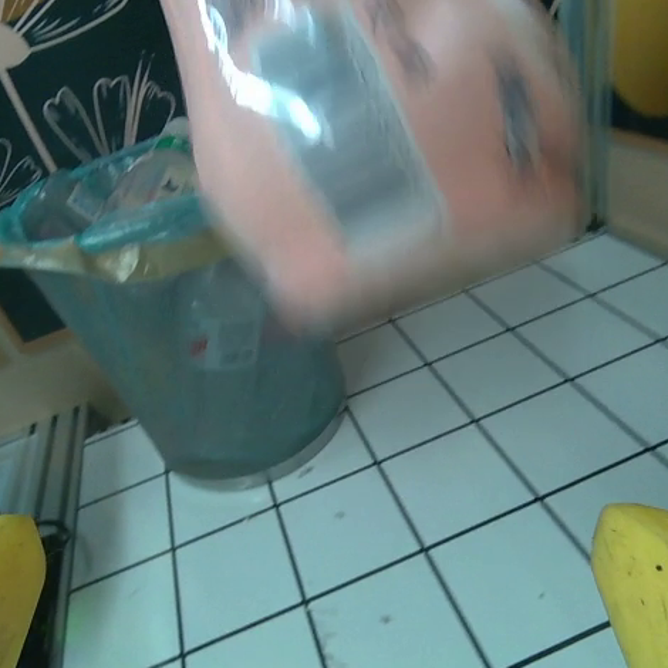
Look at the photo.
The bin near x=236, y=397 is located 15.2 inches from the end effector's fingertips.
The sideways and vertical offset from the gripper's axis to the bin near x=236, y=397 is 2.3 inches to the left and 7.4 inches down.
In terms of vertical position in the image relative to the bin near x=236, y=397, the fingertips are further down.
